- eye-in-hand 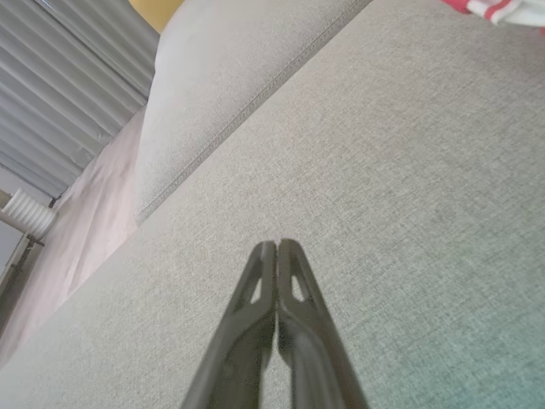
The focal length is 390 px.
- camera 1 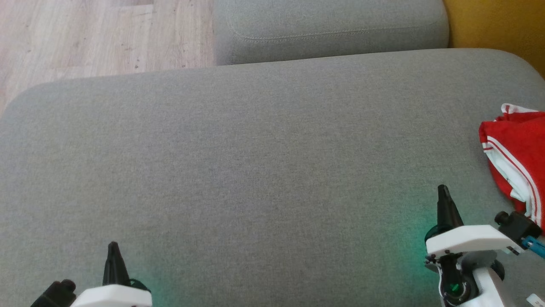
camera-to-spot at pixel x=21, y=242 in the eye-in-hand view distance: 2763 millimeters
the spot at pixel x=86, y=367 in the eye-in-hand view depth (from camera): 291 millimeters
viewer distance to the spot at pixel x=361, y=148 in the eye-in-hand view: 225 millimeters
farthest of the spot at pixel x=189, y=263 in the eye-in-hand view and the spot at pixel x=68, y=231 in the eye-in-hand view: the spot at pixel x=68, y=231 in the eye-in-hand view
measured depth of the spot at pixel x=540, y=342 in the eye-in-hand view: 117 millimeters
